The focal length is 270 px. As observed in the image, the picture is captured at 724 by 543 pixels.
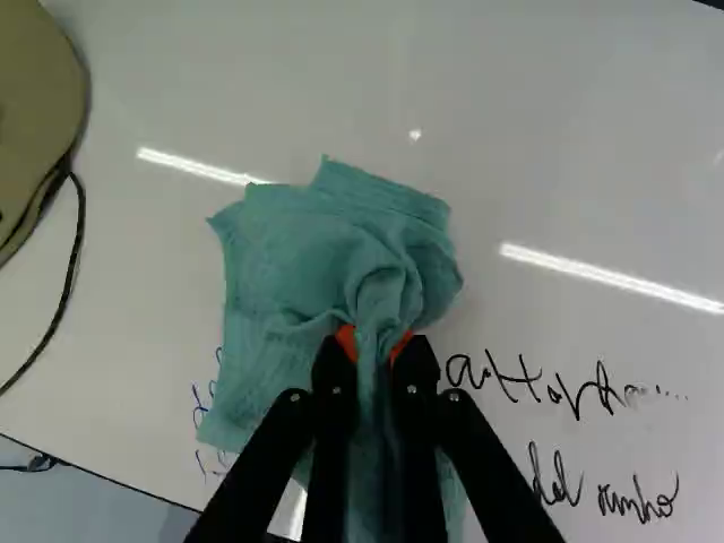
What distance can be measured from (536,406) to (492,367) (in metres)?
0.042

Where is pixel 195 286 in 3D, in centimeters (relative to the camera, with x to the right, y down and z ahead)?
(-14.1, 0.3, 21.3)

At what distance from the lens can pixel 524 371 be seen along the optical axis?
8.00 inches

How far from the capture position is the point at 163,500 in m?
0.186

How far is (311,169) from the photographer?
0.233m

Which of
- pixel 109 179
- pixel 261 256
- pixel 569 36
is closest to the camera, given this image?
pixel 261 256

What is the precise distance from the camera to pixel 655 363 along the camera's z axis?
0.661ft

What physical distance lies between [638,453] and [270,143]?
38.0cm

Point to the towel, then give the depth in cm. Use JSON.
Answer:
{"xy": [329, 255], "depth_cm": 17.5}

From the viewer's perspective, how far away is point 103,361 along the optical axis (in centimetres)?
20.2

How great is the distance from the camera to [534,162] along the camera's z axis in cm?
23.5

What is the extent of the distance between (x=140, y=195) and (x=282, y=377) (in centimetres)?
20.4

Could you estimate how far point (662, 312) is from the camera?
0.209 m

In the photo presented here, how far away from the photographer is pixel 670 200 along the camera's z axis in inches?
8.92

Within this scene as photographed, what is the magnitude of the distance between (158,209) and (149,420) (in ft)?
0.546

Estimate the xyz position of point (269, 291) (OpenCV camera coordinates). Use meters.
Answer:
(-0.069, 0.006, 0.182)

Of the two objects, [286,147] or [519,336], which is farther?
[286,147]

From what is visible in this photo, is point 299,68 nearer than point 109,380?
No
